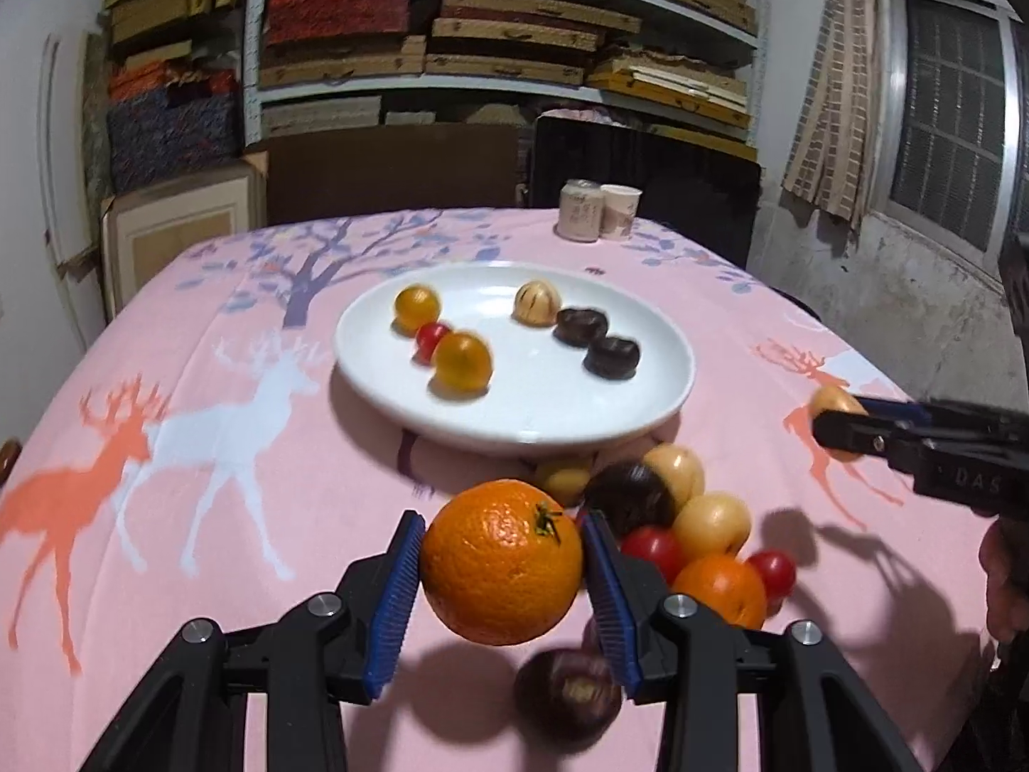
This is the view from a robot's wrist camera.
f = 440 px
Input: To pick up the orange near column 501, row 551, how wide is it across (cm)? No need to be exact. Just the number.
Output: 4
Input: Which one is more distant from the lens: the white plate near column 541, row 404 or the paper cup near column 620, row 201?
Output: paper cup
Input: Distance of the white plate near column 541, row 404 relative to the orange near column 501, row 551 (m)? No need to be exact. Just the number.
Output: 0.19
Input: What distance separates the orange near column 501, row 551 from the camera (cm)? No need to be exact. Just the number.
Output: 10
